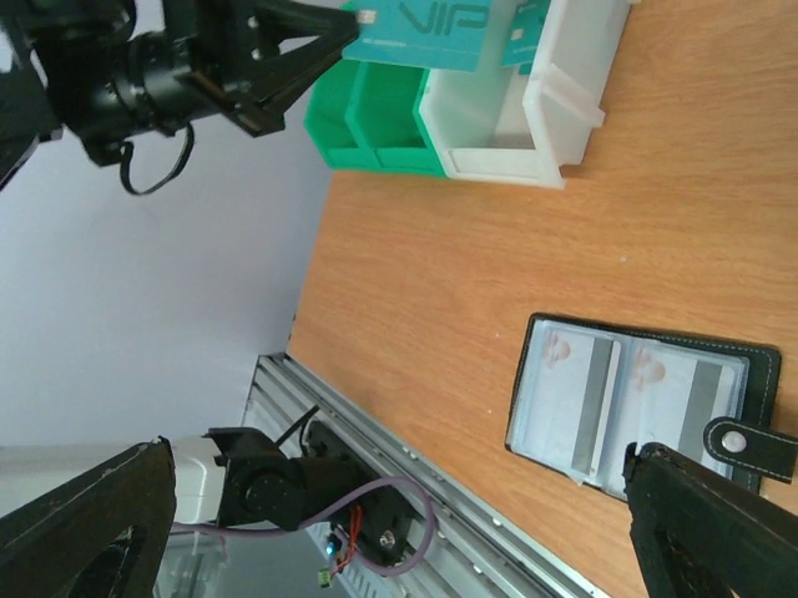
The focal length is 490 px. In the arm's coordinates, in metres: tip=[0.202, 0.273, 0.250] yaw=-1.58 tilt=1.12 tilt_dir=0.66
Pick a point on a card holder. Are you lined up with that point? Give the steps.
Card holder: pixel (586, 436)
Going straight down, the gripper lands at: (776, 468)
Offset right in the image ≈ -0.100 m
Offset up in the image ≈ 0.019 m
Image right, in the arm's axes = (cos(yaw), sin(yaw)) = (cos(-1.58), sin(-1.58)) = (-0.009, -1.000)
Image up, in the arm's axes = (-sin(yaw), cos(yaw)) = (1.000, -0.009)
Move = offset right × image right + offset up × image up = -0.100 × (-0.009, -1.000) + 0.019 × (1.000, -0.009) = (0.020, 0.100) m
New position = tip + move = (0.202, 0.273) + (0.020, 0.100) = (0.222, 0.373) m
Length of the move = √(0.020² + 0.100²) = 0.102 m
Lined up (within 0.02 m)? 0.102 ≥ 0.02, so no
